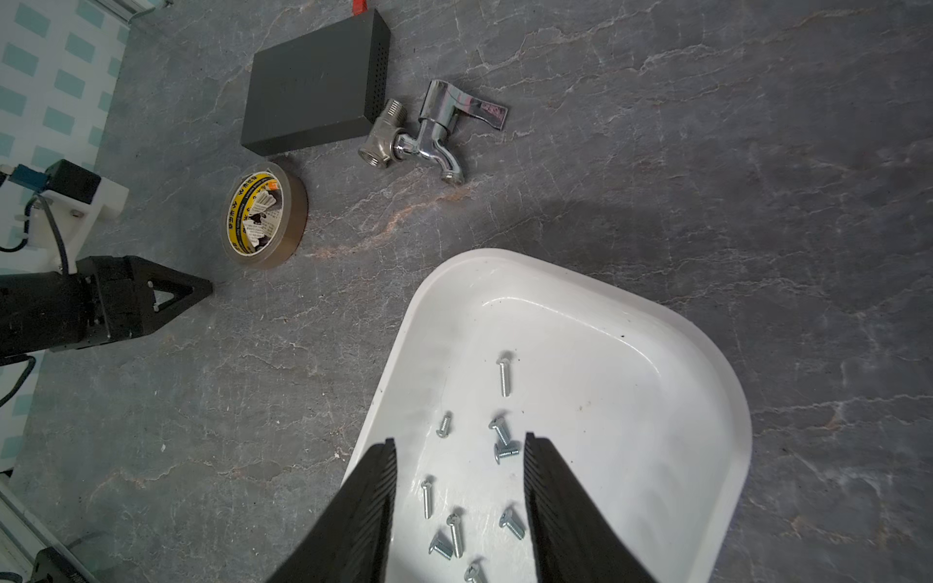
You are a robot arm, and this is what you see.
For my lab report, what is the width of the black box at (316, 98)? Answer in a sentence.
The width across the black box at (316, 98) works out to 109 millimeters.
